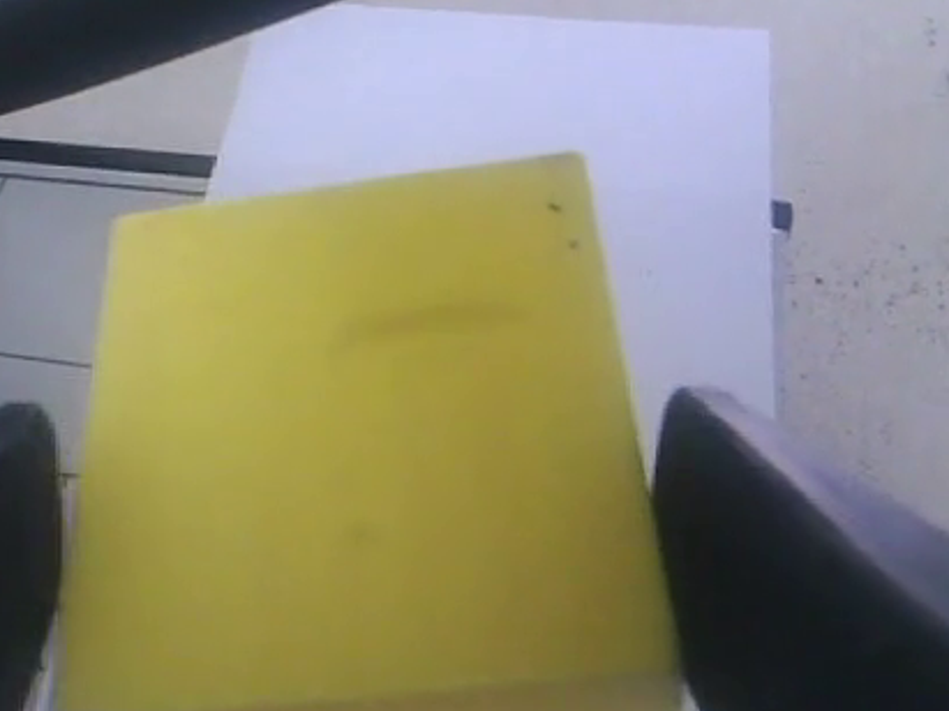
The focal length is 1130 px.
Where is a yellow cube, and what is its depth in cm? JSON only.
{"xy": [365, 592], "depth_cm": 11.0}
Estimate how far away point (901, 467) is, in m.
0.206
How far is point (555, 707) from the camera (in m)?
0.109
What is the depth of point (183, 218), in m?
0.147
